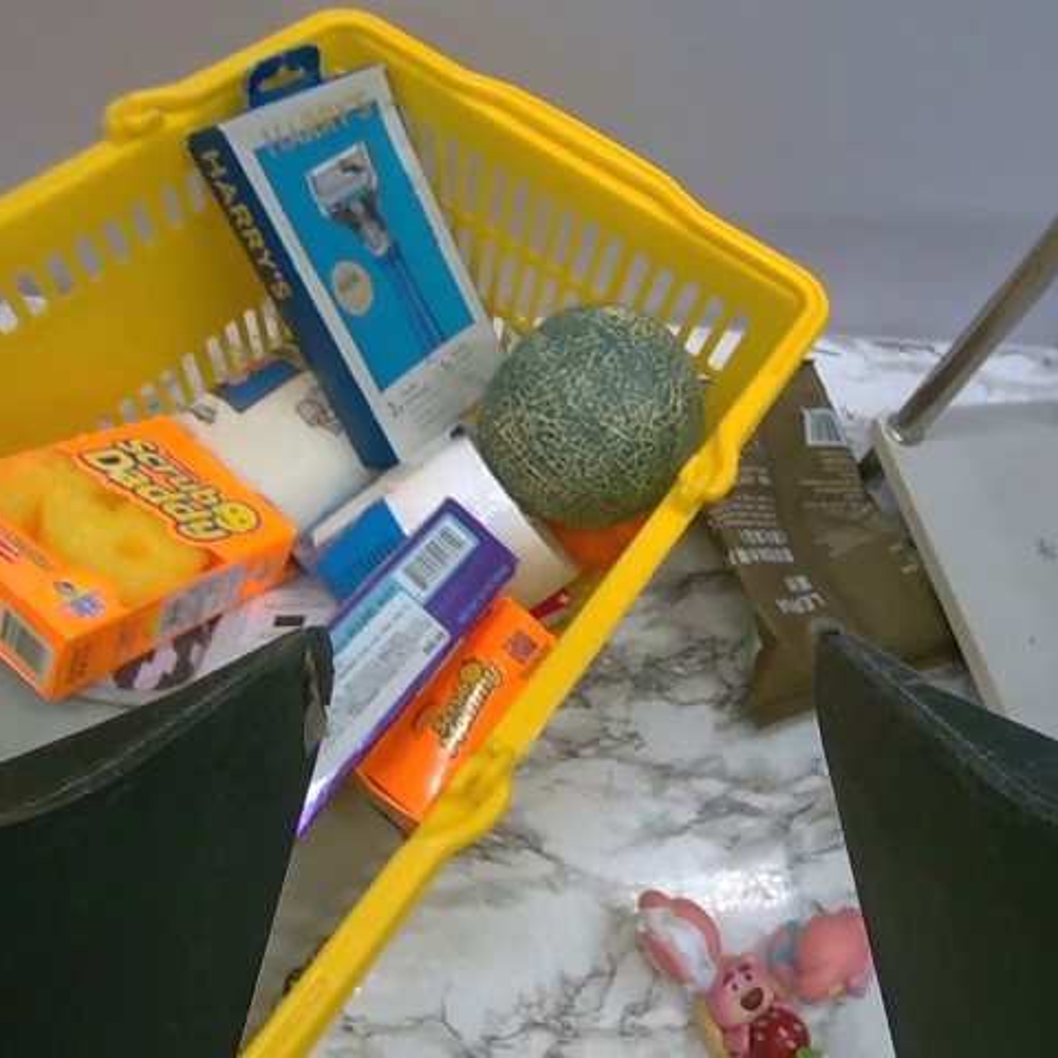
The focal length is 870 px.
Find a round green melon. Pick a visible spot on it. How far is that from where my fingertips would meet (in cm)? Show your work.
Where the fingertips would meet: pixel (568, 648), depth ≈ 14.9 cm
Round green melon: pixel (591, 408), depth ≈ 41.4 cm
Forward = object depth − fingertip depth = 41.4 − 14.9 = 26.5 cm
Right of the fingertips ≈ 0.0 cm
Down from the fingertips ≈ -8.1 cm
Distance = √(forward² + right² + down²) = √(26.5² + 0.0² + (-8.1)²) = 27.7 cm
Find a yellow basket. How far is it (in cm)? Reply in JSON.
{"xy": [106, 285], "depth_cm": 41.8}
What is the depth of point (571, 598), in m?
0.502
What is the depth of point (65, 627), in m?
0.350
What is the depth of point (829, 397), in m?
0.733
